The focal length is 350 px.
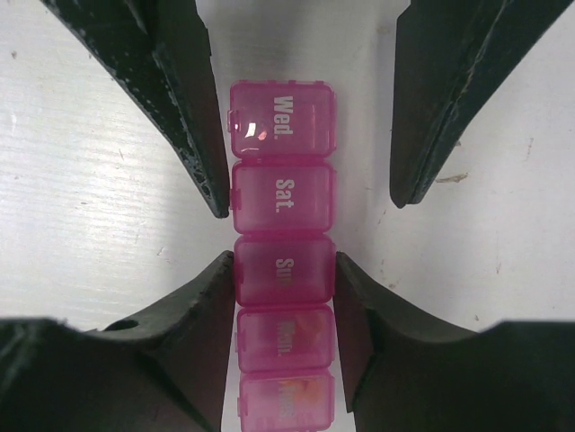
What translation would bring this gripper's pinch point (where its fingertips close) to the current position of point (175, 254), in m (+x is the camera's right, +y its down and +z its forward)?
(-0.049, -0.002, 0.005)

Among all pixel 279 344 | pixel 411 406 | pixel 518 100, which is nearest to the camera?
pixel 411 406

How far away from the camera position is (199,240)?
154mm

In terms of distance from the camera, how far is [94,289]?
153 mm

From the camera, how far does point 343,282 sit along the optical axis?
0.119m

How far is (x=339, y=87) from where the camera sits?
0.498 feet

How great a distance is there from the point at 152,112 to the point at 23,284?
0.115m

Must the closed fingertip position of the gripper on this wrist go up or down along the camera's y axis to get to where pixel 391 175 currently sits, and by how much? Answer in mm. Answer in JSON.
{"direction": "up", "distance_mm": 34}

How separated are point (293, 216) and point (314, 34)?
7.9 centimetres

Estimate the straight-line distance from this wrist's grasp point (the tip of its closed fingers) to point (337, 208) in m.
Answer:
0.033

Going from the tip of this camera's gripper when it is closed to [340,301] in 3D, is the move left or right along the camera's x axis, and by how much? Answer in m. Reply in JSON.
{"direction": "right", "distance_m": 0.020}

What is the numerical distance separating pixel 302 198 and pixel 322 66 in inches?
2.41

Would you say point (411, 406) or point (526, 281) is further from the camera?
point (526, 281)

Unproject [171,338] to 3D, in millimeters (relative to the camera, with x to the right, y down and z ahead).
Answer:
(-22, 23, 66)

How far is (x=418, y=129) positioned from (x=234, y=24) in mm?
90

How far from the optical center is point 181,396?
0.072 metres

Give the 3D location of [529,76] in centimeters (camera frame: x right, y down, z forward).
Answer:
(11.0, -6.5, 15.8)

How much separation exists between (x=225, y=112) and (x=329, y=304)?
9.2 centimetres

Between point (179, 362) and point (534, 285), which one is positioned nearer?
point (179, 362)

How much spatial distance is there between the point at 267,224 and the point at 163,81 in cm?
6.5

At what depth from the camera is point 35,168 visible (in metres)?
0.144

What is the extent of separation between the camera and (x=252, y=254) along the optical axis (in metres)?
0.133

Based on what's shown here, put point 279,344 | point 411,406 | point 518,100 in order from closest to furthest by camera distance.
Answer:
point 411,406, point 279,344, point 518,100

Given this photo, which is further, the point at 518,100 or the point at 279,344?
the point at 518,100

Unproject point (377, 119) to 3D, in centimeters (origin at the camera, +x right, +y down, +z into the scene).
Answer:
(3.9, -4.4, 15.5)

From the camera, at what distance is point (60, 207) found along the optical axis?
147 millimetres

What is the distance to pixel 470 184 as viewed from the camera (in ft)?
0.532
